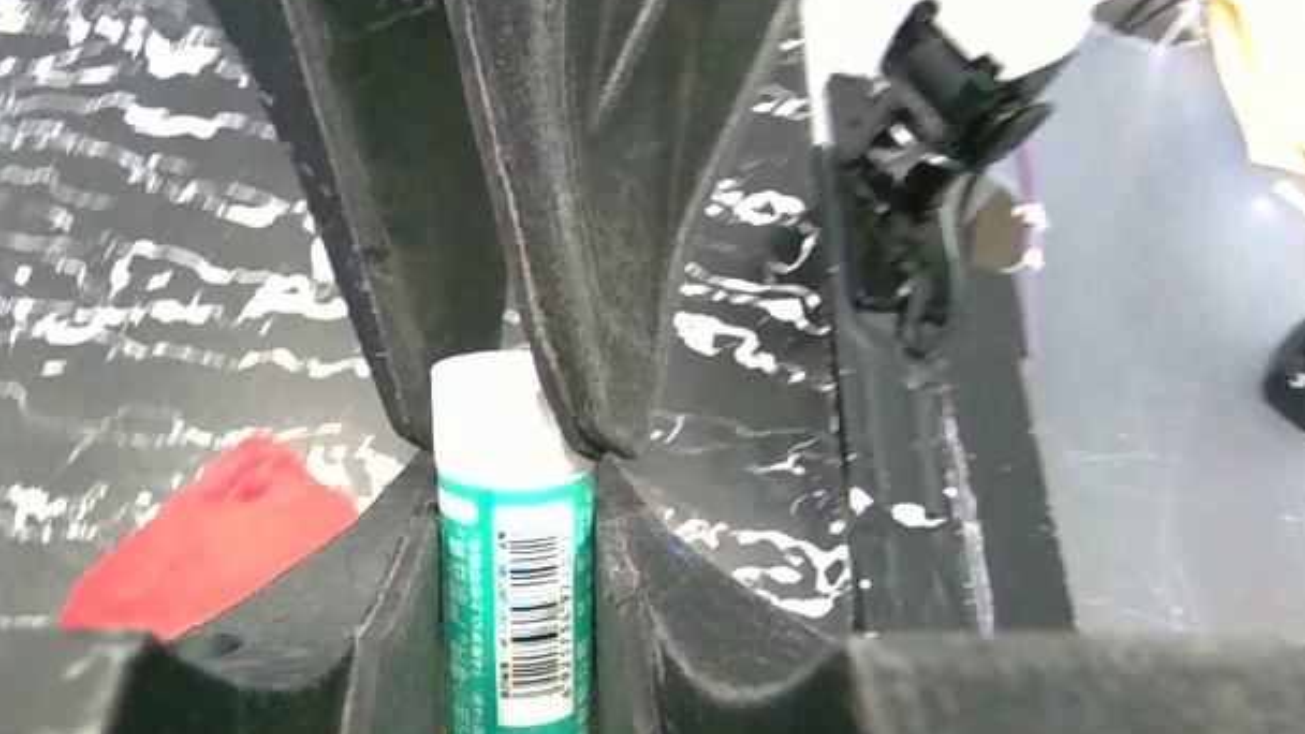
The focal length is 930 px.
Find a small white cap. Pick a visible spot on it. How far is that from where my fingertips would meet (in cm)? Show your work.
Where the fingertips would meet: at (515, 467), depth ~ 14.9 cm
Small white cap: at (499, 445), depth ~ 10.5 cm
Forward = object depth - fingertip depth = 10.5 - 14.9 = -4.4 cm
Right of the fingertips ~ -0.1 cm
Down from the fingertips ~ -0.8 cm
Total distance = sqrt(forward**2 + right**2 + down**2) = sqrt((-4.4)**2 + (-0.1)**2 + (-0.8)**2) = 4.5 cm
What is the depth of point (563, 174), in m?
0.094
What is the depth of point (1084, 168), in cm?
66.6
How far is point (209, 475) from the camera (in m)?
0.432
